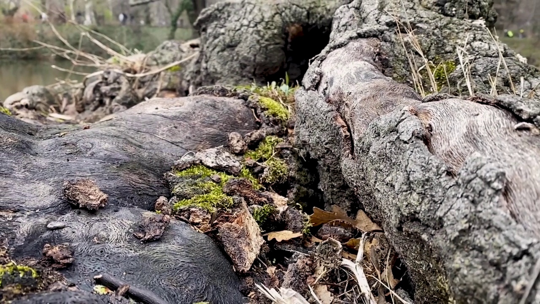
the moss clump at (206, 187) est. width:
52mm
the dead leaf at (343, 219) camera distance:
695mm
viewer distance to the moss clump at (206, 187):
682mm
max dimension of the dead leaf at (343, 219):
99mm
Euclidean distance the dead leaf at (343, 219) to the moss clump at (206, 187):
189mm
